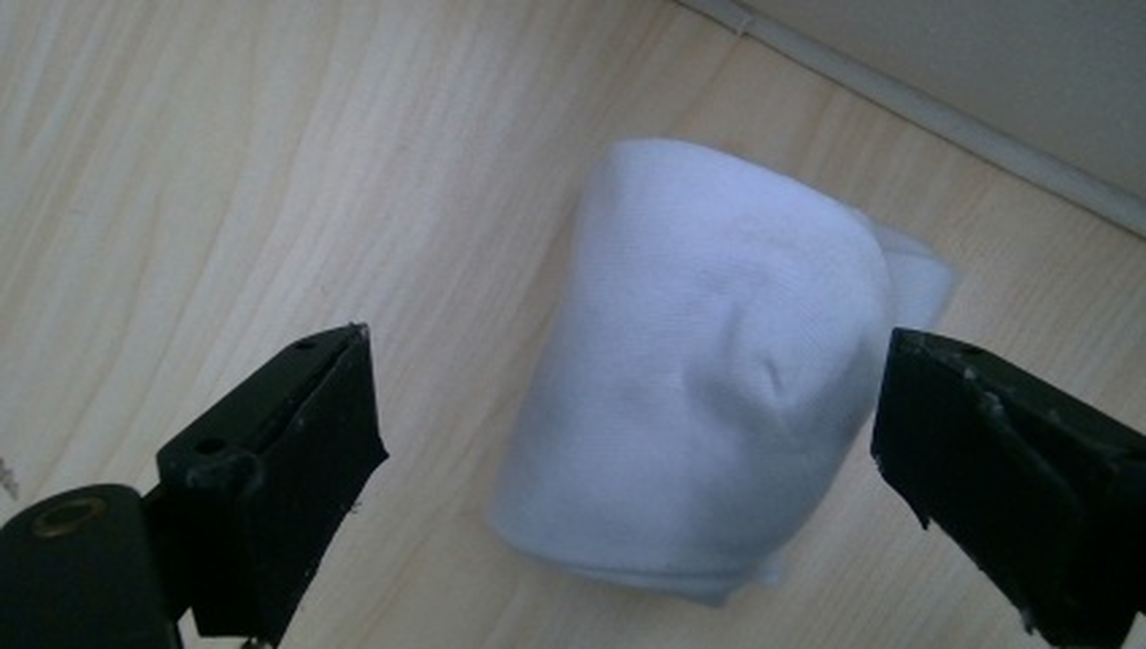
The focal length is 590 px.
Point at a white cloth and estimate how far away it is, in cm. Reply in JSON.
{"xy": [741, 290], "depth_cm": 10.2}
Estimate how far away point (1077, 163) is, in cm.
12.6
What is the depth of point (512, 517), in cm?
12.4
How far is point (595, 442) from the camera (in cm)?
11.5
